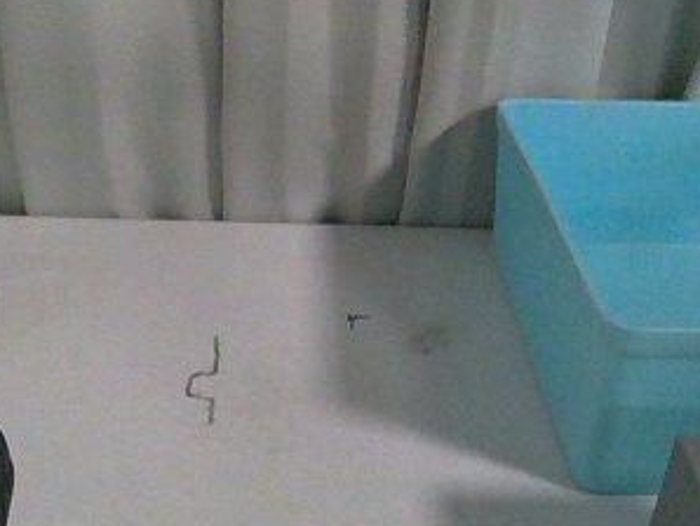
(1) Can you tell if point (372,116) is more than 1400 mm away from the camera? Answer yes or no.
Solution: no
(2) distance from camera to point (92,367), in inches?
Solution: 19.6 in
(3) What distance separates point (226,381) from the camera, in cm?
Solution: 49.7 cm
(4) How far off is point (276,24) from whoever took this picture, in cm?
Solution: 54.2 cm
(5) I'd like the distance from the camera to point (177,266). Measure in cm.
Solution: 58.4 cm
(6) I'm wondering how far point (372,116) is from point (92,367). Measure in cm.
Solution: 23.0 cm
